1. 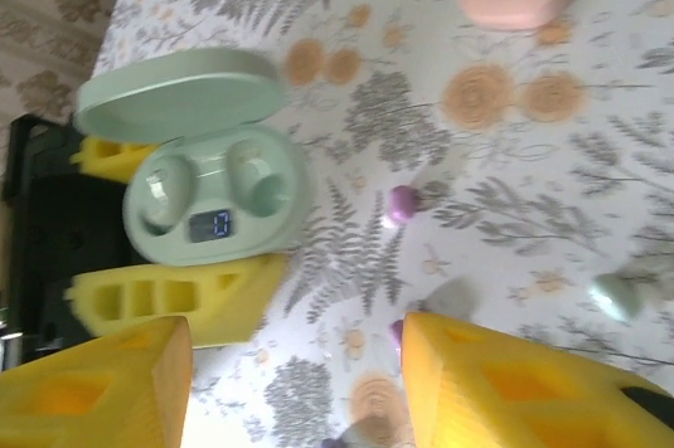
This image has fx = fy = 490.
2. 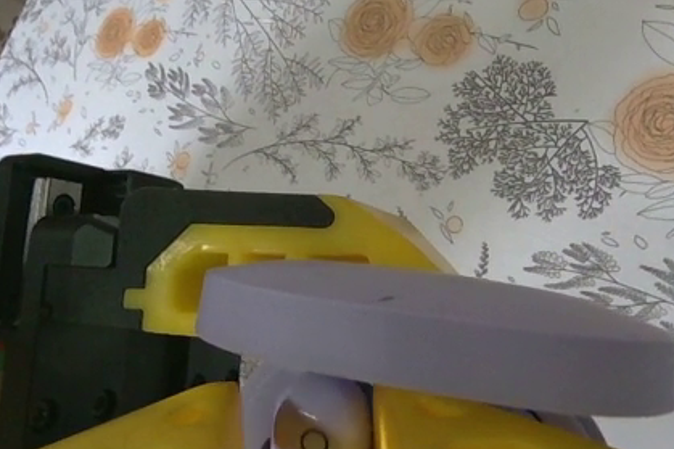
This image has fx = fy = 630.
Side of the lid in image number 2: right.
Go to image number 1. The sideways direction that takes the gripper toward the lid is left.
